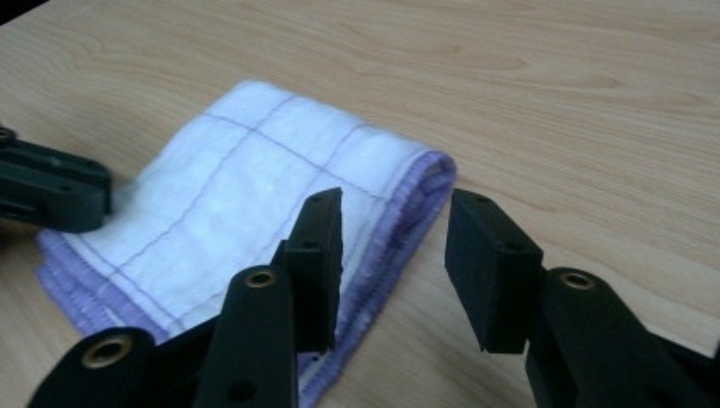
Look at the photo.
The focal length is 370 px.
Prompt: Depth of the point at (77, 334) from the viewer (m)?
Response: 0.159

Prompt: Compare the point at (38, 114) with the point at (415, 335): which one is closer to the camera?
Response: point at (415, 335)

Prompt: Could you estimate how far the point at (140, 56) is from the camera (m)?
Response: 0.307

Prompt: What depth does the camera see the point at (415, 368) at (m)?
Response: 0.129

